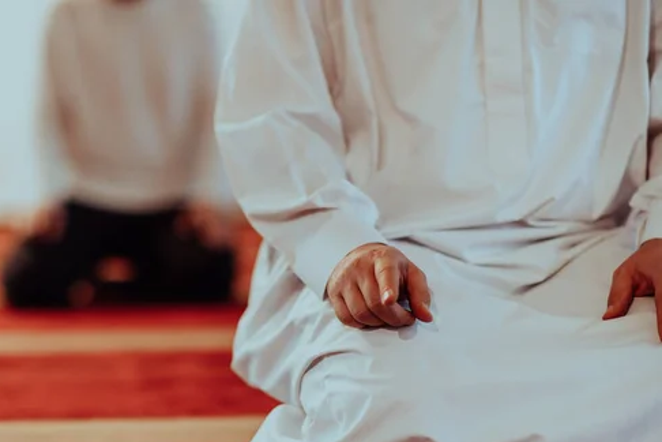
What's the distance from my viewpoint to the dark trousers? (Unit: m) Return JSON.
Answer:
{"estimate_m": 4.26}
